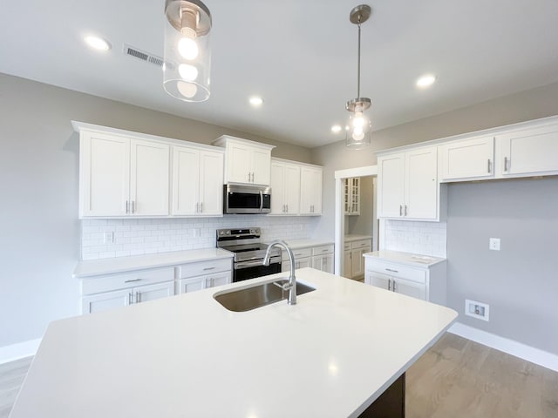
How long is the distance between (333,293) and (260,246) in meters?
2.11

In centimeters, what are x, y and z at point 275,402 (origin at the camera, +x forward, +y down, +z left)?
(74, 60, 1)

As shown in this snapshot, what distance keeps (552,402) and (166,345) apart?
2.94 meters

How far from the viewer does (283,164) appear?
4.01 metres

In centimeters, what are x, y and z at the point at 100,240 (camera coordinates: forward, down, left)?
(268, 36, 201)

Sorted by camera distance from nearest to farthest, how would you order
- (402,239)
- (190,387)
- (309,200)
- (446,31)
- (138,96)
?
(190,387), (446,31), (138,96), (402,239), (309,200)

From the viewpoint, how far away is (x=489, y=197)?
266 centimetres

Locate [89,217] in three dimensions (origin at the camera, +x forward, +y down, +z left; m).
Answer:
(2.39, 0.08, 1.91)

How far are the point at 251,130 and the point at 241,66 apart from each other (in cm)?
169

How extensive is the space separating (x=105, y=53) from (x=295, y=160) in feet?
10.4

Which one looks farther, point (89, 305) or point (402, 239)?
point (402, 239)

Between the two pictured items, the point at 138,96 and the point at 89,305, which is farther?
the point at 138,96

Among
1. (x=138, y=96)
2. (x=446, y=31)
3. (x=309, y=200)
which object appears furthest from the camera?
(x=309, y=200)

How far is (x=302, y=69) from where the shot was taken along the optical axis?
213 cm

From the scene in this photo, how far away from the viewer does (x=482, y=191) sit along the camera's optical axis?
8.89ft

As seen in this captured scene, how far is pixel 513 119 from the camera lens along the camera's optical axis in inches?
98.0

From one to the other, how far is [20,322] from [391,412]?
3.34 metres

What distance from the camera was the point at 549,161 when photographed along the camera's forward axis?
2.09m

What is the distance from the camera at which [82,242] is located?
2.58 m

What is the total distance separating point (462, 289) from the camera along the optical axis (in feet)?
9.41

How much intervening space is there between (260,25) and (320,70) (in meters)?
0.71

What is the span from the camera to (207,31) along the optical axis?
1.02 m

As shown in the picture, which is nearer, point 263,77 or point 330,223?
point 263,77
